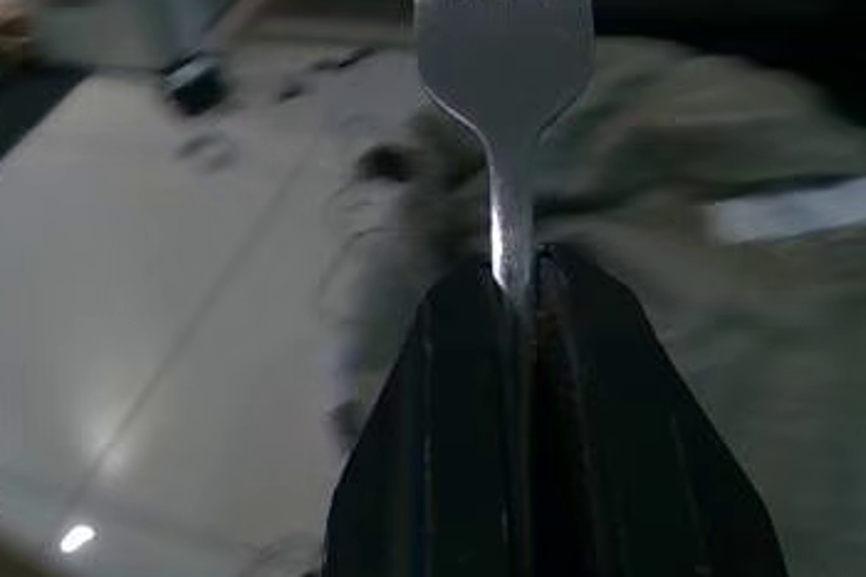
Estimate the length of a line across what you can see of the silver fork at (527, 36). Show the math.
True span ≈ 2.2 cm
Edges: (419, 44), (592, 32)
Span in pixels = √((592 - 419)² + (44 - 32)²) = 173 px
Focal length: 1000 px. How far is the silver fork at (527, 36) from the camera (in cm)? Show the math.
Depth = focal length × true span / span in pixels = 1000 × 2.2 / 173 = 12.7 cm
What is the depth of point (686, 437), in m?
0.076
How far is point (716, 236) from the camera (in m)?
0.546
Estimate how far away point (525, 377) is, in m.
0.090
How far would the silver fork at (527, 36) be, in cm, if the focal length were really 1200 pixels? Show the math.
Depth = focal length × true span / span in pixels = 1200 × 2.2 / 173 = 15.3 cm
